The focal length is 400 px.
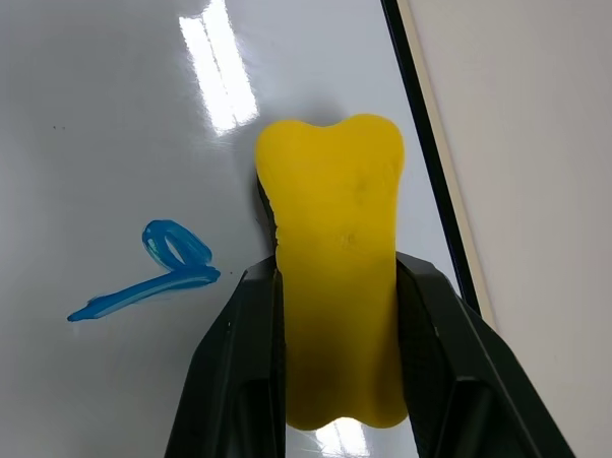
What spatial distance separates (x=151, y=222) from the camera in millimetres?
101

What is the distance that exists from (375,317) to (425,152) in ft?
0.177

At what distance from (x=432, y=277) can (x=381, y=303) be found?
0.040 ft

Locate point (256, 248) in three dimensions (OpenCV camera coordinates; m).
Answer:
(-0.013, 0.005, 0.107)

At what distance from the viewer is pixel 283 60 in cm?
10.7

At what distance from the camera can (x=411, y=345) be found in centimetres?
7.9

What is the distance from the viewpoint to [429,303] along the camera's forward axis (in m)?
0.074

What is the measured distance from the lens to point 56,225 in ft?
0.317

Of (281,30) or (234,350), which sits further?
(281,30)

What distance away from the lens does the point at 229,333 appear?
69mm

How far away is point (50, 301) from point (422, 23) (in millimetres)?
126

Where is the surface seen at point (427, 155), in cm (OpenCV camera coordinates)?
(3.5, -2.1, 11.6)

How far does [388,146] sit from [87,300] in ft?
0.270

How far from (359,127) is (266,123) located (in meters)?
0.028

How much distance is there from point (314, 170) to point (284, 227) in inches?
0.57

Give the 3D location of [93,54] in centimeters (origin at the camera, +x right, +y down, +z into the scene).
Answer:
(-5.4, -4.4, 9.9)

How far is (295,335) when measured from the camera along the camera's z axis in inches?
3.31

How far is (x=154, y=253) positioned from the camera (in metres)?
0.101

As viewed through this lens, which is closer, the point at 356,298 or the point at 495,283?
the point at 356,298

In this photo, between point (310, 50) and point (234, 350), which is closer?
point (234, 350)

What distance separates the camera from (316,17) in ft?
0.356
